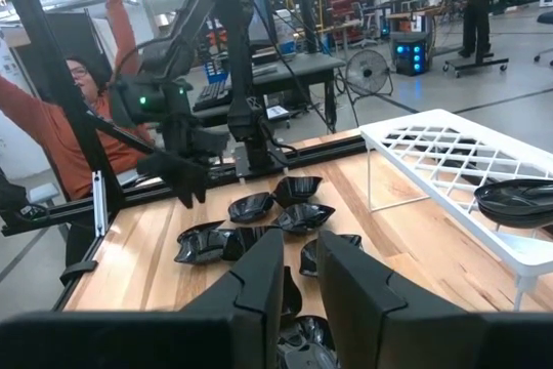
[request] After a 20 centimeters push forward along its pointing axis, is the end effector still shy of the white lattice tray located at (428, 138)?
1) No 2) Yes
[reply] 2
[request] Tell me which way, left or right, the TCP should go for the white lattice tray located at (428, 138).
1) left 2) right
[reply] 2
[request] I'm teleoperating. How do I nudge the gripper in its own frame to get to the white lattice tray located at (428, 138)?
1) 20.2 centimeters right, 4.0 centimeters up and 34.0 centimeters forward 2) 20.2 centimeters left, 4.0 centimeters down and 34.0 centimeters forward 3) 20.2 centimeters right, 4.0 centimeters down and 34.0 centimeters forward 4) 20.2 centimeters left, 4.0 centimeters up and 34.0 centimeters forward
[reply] 3
